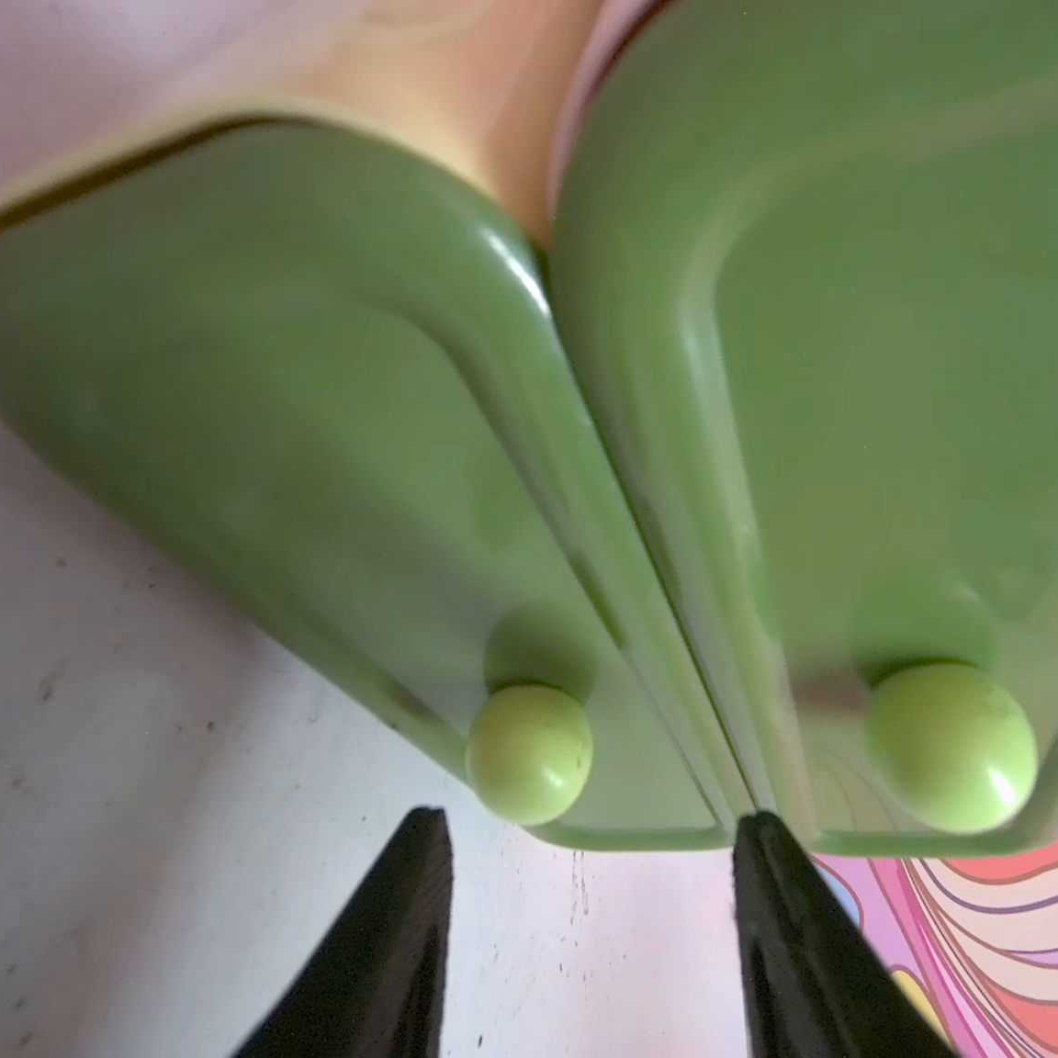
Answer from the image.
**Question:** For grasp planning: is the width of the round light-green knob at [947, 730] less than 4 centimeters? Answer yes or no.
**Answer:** yes

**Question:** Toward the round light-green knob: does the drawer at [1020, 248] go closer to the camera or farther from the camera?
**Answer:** farther

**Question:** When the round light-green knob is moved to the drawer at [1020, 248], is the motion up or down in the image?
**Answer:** up

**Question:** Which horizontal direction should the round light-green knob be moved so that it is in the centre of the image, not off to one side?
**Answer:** left

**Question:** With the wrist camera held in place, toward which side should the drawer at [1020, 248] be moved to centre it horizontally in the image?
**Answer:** left

